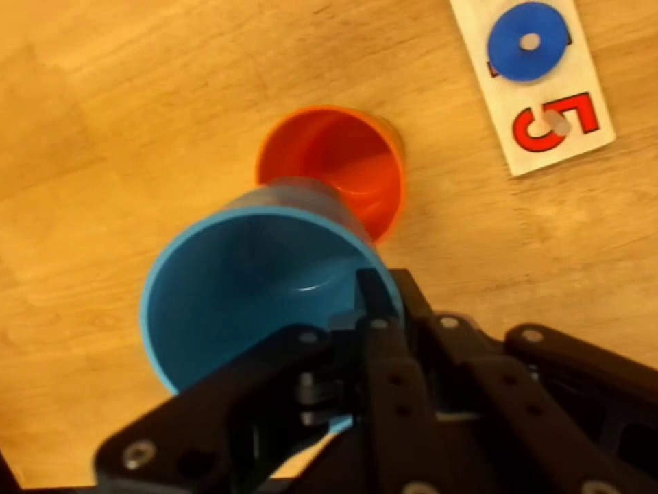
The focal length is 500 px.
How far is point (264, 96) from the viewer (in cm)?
33.4

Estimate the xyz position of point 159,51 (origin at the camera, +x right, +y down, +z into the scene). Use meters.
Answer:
(-0.118, -0.135, 0.343)

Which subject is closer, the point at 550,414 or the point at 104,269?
the point at 550,414

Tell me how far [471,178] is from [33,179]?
347 millimetres

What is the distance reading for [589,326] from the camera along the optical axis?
1.088ft

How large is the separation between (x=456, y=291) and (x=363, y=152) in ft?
0.377

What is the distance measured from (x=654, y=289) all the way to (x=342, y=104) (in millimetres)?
221

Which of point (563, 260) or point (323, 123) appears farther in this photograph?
point (563, 260)

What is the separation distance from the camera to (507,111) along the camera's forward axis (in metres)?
0.290

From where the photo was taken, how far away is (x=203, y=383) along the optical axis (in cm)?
10.1

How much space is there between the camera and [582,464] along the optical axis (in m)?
0.075

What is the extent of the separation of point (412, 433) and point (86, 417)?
0.504m

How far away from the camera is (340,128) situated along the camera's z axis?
0.992 ft

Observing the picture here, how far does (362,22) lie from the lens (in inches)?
11.98

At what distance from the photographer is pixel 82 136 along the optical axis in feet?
1.253

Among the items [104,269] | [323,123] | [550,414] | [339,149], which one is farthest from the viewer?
[104,269]

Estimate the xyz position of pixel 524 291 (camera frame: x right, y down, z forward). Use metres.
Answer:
(0.127, 0.029, 0.335)
